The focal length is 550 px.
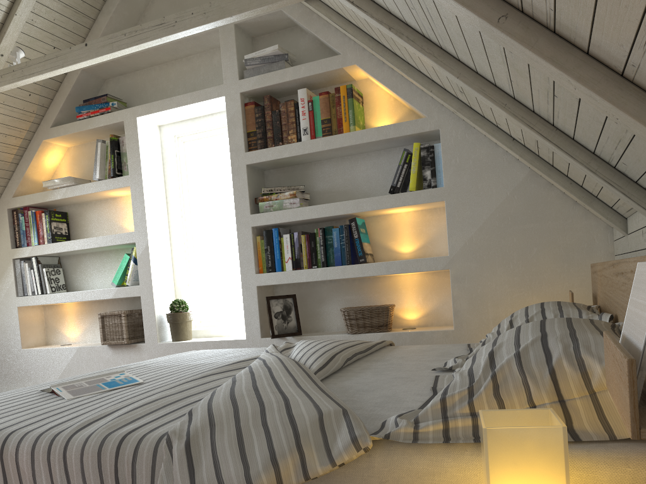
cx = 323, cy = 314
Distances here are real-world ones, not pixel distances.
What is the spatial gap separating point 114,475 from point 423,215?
86.0 inches

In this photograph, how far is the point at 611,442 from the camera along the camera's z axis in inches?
31.1

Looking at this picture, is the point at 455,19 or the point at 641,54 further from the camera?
the point at 455,19

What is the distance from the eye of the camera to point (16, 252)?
367 cm

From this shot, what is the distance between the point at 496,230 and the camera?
8.25 feet

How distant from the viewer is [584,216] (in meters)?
2.37

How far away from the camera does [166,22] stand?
248 centimetres

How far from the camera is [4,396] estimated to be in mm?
1610

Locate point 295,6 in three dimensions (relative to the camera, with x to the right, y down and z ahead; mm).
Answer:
(-139, -1555, 2804)

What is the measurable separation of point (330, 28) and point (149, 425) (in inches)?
92.5

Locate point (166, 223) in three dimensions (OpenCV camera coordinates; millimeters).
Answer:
(-966, -559, 3420)

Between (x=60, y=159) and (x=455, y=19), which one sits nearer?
(x=455, y=19)

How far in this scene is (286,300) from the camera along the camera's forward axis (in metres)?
2.97

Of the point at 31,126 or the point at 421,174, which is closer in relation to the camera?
the point at 421,174

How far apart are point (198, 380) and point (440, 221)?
67.7 inches

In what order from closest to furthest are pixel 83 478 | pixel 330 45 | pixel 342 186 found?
pixel 83 478, pixel 330 45, pixel 342 186

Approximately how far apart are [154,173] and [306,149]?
3.48 ft

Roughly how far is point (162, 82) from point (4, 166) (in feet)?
3.81

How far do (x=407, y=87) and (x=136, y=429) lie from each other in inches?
84.7

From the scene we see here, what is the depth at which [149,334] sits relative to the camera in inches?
130

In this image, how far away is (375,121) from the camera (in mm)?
2898

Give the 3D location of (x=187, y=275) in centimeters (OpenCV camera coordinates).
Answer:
(-85, -24, 350)

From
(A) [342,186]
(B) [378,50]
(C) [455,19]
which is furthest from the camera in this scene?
(A) [342,186]
